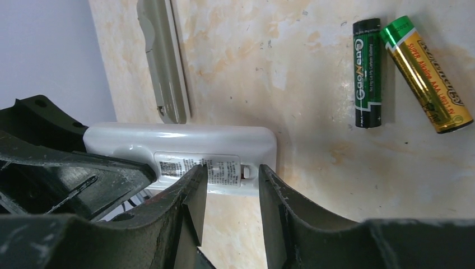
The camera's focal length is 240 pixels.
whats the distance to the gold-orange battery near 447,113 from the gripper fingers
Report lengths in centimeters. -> 10.5
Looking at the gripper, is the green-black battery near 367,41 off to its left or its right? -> right
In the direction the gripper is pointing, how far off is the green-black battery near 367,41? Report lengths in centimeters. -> 0.6
